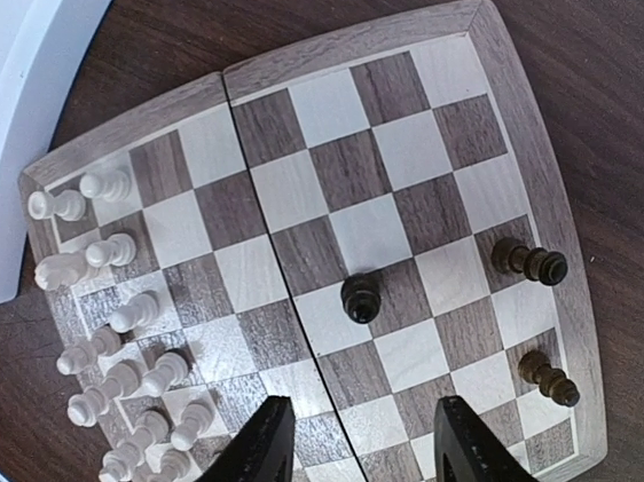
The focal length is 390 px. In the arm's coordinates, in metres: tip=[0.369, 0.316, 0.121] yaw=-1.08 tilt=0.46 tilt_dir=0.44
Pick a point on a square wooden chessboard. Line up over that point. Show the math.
Square wooden chessboard: pixel (381, 145)
Where the gripper would land: (358, 335)
Offset right in the picture: about 0.012 m
Offset up in the picture: about 0.086 m
Picture right, in the arm's axes = (cos(yaw), sin(yaw)) = (cos(-1.08), sin(-1.08)) = (0.471, -0.882)
Picture up, in the arm's axes = (-sin(yaw), cos(yaw)) = (0.882, 0.471)
Move = offset right * picture right + offset up * picture up = 0.012 * (0.471, -0.882) + 0.086 * (0.882, 0.471) = (0.082, 0.030) m
Goal = tip + move = (0.369, 0.316) + (0.082, 0.030) = (0.451, 0.346) m
Distance to move = sqrt(0.082^2 + 0.030^2) = 0.087 m
Lined up before the move (within 0.02 m)? 0.087 >= 0.02, so no
